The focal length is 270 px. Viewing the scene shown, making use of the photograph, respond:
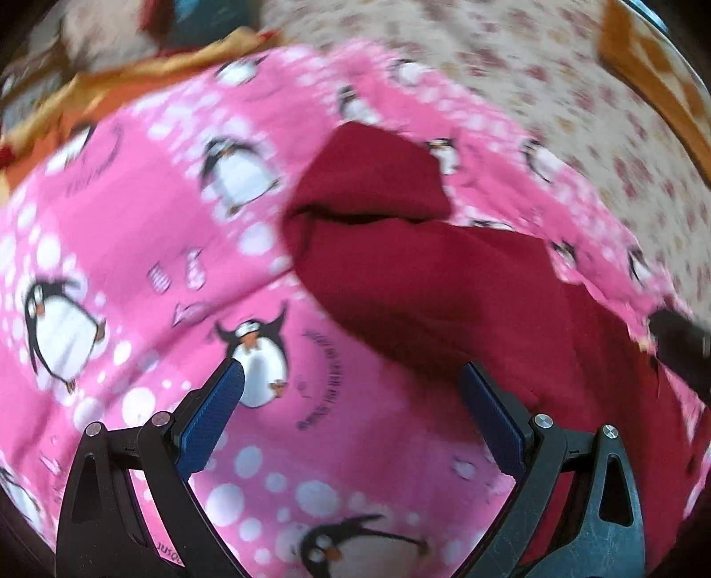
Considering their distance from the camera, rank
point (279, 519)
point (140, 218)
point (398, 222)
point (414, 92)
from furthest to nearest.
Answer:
1. point (414, 92)
2. point (398, 222)
3. point (140, 218)
4. point (279, 519)

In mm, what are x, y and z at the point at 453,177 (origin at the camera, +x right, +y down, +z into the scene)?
(111, -123, 264)

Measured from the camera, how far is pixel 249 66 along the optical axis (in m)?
0.160

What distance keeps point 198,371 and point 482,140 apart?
0.330 metres

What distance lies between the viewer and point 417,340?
5.29 inches

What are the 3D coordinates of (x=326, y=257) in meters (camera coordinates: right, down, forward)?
(-0.015, -0.020, 0.166)

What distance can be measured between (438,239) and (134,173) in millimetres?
197

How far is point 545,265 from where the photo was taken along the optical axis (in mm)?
159

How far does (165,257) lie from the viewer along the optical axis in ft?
0.372

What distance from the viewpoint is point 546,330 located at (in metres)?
0.129

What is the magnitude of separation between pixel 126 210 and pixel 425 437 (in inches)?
7.27

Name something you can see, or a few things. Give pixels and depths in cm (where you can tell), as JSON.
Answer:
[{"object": "dark red shirt", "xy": [421, 284], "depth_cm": 15.5}, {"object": "orange quilted mat", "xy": [645, 57]}, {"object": "orange-yellow cloth", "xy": [110, 94]}, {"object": "pink penguin blanket", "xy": [133, 222], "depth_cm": 10.1}]

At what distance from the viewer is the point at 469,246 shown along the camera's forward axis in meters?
0.167

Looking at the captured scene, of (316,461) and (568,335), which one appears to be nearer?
(316,461)

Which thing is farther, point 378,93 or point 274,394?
point 378,93

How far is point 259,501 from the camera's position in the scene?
0.281 feet

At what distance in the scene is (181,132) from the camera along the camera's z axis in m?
0.121

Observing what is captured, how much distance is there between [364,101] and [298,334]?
0.227 meters
